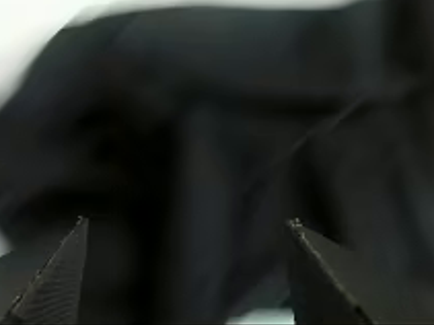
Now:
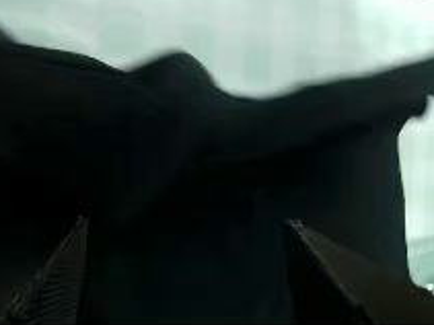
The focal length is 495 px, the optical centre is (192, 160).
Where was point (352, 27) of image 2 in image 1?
out of view
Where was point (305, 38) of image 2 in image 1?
out of view
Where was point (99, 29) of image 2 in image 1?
out of view
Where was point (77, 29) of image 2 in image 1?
out of view
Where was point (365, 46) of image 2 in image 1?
out of view
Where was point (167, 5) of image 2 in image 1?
out of view
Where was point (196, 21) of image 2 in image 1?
out of view
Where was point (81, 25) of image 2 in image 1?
out of view
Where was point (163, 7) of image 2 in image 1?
out of view
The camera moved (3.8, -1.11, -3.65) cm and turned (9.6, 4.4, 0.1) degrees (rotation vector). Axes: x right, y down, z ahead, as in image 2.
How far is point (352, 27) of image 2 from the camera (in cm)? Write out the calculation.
Same point in image 1: out of view, so can't triangulate
Depth by eye ≈ 55.2 cm
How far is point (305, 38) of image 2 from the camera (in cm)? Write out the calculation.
Same point in image 1: out of view, so can't triangulate
Depth by eye ≈ 49.9 cm
